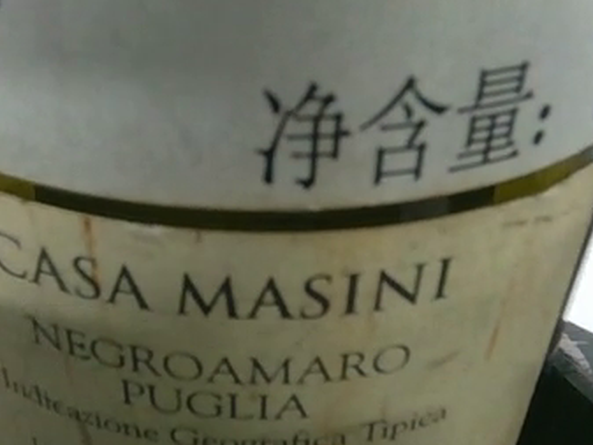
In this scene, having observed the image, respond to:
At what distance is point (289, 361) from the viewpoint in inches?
2.30

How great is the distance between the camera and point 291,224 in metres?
0.05

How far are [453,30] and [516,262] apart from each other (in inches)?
0.89

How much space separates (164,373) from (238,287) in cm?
1.1

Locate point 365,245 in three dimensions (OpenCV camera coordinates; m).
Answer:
(0.005, 0.002, 0.054)

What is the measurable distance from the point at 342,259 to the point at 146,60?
0.02 m

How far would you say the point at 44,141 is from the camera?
49mm

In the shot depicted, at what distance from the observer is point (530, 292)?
2.57 inches

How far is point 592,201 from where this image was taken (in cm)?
6.4

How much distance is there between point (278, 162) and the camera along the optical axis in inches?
1.93

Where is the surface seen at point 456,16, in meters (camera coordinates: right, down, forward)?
(0.009, -0.012, 0.045)

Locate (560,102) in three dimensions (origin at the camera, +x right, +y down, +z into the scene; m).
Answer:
(0.018, -0.008, 0.053)

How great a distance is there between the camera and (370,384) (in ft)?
0.20

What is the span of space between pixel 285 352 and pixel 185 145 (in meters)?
0.02

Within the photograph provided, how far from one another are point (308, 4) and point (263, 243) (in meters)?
0.02

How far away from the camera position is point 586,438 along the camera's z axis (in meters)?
0.09

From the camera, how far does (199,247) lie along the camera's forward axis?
5.2 cm
